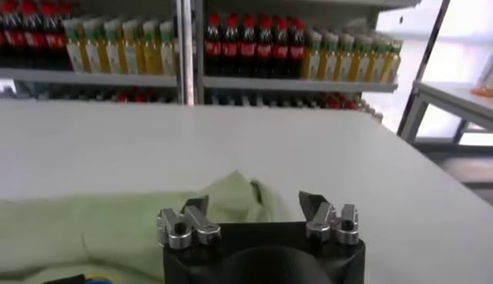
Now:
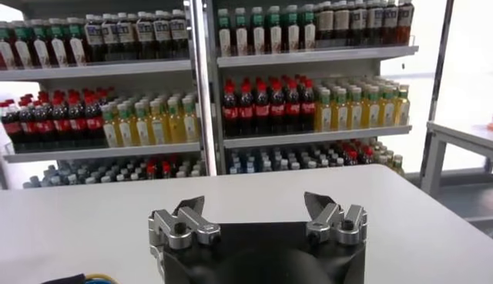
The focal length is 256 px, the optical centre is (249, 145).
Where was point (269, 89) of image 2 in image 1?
[257, 28]
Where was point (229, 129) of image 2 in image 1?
[210, 66]
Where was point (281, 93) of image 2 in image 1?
[270, 33]
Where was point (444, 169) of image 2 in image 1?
[418, 134]
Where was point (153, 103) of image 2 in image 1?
[126, 25]
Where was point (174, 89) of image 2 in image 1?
[151, 14]
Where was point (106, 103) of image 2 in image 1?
[70, 19]
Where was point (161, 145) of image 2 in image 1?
[134, 76]
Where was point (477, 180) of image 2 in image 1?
[446, 150]
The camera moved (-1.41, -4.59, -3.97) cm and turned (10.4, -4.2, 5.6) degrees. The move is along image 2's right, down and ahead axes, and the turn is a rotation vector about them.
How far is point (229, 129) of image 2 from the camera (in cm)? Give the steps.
Match in image 1: (210, 66)
Lens distortion: small
Without the rotation = (210, 66) rotated by (-10.4, 4.2, -5.6) degrees = (225, 118)
Parallax in y = 118 - 129 = -11 px
Pixels from centre = 118 - 145 = -27 px
Depth = (focal length * move down - pixels from centre * move ahead) / parallax = (256 * (-4.59) - (-27) * (-3.97)) / (-11) = (-1175.04 - 107.19) / (-11) = -1282.23 / (-11) = 116.6 cm
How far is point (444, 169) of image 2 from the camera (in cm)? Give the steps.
Match in image 1: (418, 134)
Lens distortion: small
Without the rotation = (418, 134) rotated by (-10.4, 4.2, -5.6) degrees = (447, 163)
Parallax in y = 163 - 169 = -6 px, too small to triangulate
Estimated depth ~ 205.1 cm
